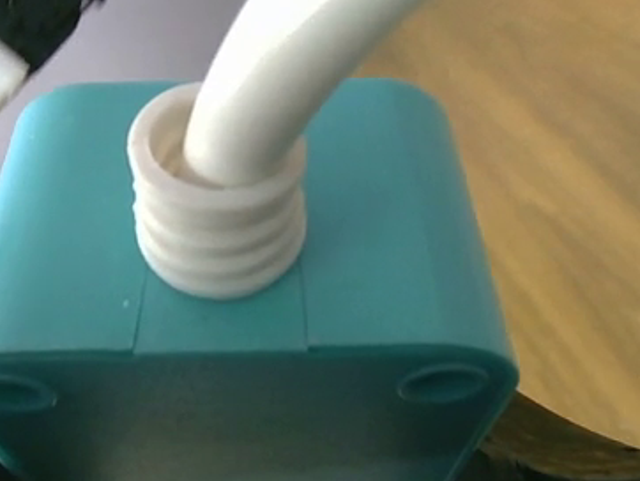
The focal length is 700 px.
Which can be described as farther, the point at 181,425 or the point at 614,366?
the point at 614,366

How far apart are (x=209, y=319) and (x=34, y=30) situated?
1.525 ft

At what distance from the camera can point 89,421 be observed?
0.206ft

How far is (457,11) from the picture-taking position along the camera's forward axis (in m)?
0.422

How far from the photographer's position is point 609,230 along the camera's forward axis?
31.1 centimetres

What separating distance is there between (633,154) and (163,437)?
0.896 feet

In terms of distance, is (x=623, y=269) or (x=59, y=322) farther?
(x=623, y=269)

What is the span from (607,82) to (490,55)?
0.322 ft

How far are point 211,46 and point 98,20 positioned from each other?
12.5 cm

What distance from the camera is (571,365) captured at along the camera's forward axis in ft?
1.122

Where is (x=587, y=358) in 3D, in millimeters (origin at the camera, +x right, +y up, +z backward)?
(123, -54, -330)

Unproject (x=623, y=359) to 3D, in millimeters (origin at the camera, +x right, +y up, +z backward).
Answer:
(130, -51, -307)

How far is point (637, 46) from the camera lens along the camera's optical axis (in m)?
0.286

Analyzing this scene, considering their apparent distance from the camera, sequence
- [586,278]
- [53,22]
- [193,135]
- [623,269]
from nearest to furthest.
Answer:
[193,135] < [623,269] < [586,278] < [53,22]

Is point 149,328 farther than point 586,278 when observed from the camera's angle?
No

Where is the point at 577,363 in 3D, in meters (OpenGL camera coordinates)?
(0.121, -0.058, -0.337)

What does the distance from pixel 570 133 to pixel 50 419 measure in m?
0.310

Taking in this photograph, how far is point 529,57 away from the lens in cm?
35.7

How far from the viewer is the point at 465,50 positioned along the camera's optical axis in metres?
0.416

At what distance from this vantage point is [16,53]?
0.460m

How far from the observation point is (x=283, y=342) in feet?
0.179

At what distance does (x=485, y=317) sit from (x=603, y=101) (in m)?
0.278

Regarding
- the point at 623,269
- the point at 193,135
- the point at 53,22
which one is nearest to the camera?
the point at 193,135
